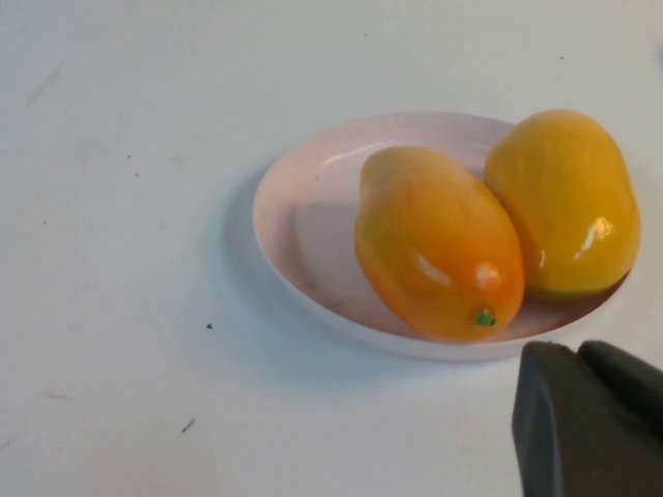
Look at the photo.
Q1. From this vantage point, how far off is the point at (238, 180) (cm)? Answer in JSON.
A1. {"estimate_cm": 36.5}

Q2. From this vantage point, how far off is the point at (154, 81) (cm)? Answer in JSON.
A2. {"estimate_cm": 45.6}

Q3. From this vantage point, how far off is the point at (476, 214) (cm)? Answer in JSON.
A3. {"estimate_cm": 24.4}

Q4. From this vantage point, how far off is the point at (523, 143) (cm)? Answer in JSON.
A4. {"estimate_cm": 29.0}

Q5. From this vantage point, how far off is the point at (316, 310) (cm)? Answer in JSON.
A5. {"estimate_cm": 27.3}

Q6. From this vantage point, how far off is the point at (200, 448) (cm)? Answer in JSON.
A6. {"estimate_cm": 23.6}

